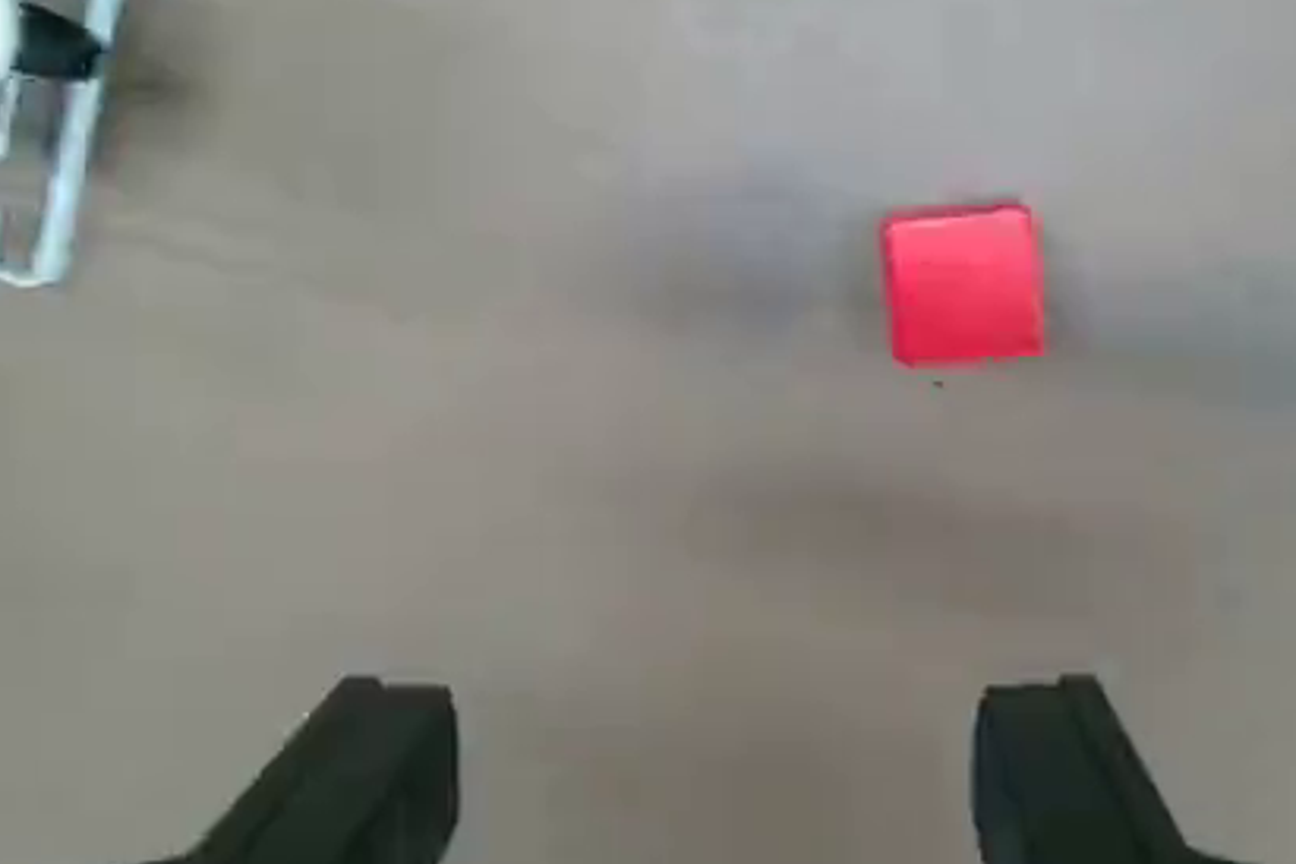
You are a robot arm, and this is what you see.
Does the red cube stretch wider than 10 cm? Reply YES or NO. NO
